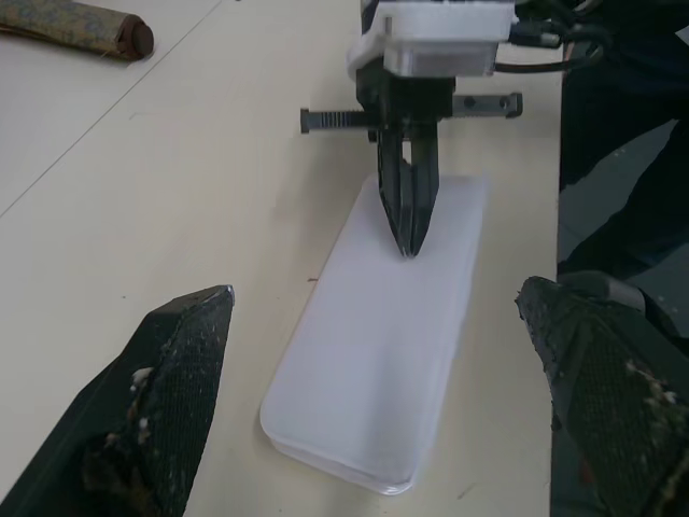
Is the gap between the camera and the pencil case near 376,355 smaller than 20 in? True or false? true
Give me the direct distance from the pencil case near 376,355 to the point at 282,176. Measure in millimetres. 157 mm
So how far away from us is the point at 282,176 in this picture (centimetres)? Somewhere near 32.3 cm.
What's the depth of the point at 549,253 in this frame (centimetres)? 30.4 cm, roughly.
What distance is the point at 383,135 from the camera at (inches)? Maybe 9.7 in.
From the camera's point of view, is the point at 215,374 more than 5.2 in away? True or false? false
